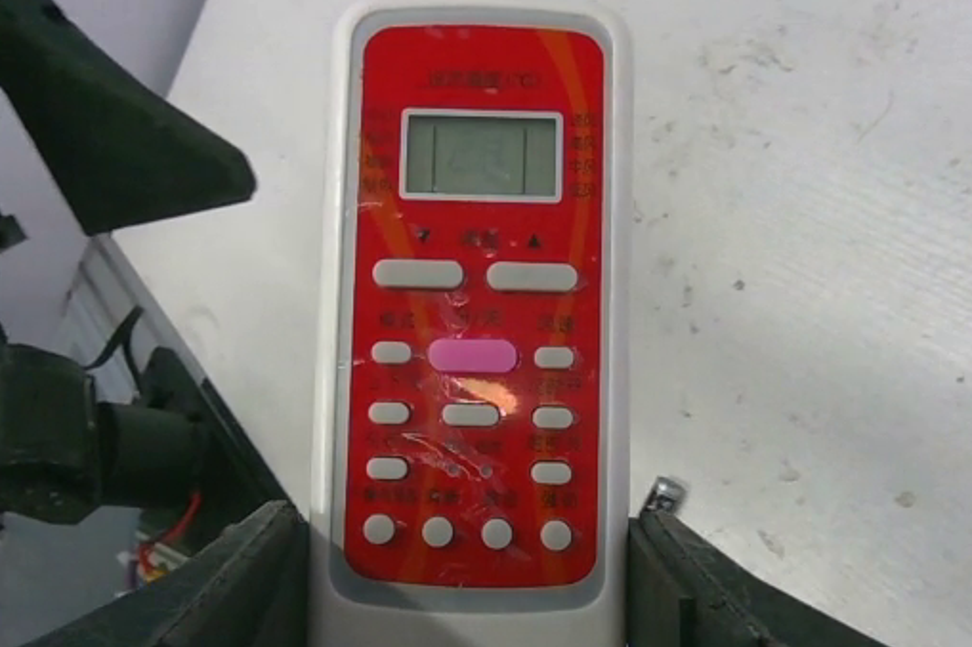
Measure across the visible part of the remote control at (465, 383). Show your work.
Physical size ≈ 5.0 cm
Endpoints: (322, 381), (625, 386)
Apparent size = sqrt((625 - 322)^2 + (386 - 381)^2) = 303 px
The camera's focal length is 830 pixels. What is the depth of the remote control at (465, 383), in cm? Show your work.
Distance = focal length * physical size / apparent size = 830 * 5.0 / 303 = 13.7 cm
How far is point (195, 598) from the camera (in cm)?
9.7
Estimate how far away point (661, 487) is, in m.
0.300
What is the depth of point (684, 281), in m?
0.315
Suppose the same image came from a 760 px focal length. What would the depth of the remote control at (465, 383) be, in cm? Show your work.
Distance = focal length * physical size / apparent size = 760 * 5.0 / 303 = 12.5 cm
